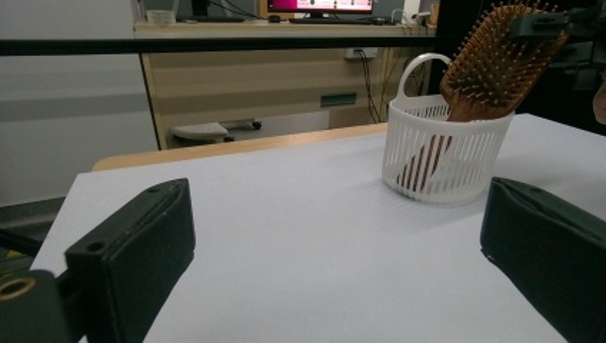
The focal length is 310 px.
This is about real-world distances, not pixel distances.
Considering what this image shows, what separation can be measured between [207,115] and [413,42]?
0.950 meters

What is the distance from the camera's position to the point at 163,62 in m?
1.245

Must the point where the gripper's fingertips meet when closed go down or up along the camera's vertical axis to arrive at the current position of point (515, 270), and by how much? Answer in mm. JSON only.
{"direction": "down", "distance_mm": 19}

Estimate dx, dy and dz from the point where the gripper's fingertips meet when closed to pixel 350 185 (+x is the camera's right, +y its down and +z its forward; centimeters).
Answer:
(4.6, 0.8, 25.2)

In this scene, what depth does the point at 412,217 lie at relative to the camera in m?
0.309

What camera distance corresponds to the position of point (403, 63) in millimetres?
1658

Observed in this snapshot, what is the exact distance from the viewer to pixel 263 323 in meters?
0.201

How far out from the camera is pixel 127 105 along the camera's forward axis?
123.6 centimetres

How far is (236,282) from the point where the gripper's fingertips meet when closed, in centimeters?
15.3

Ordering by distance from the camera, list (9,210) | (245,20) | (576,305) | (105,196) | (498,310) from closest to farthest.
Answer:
1. (576,305)
2. (498,310)
3. (105,196)
4. (9,210)
5. (245,20)

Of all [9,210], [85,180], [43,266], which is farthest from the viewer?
[9,210]

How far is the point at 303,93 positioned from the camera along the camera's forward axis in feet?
5.108

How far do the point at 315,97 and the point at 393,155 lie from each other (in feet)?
4.268

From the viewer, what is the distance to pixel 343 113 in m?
2.004

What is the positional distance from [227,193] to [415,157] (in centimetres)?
20.4

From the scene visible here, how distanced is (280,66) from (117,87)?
68.3 cm

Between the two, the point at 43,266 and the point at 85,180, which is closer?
the point at 43,266

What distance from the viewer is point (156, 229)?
7.2cm

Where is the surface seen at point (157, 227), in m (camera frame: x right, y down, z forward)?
(-0.034, 0.013, 0.072)

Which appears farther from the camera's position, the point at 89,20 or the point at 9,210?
the point at 9,210

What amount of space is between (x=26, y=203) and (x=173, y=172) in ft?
4.291

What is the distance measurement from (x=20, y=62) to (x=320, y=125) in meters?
1.595

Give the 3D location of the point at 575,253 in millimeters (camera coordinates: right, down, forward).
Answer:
(58, 17, 66)

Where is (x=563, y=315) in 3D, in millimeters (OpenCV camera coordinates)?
(59, 32, 70)

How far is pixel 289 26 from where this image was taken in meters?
1.360

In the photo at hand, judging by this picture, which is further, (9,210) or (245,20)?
(245,20)

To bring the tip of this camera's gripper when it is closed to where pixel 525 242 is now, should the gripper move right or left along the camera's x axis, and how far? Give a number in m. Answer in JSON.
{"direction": "right", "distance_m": 0.046}
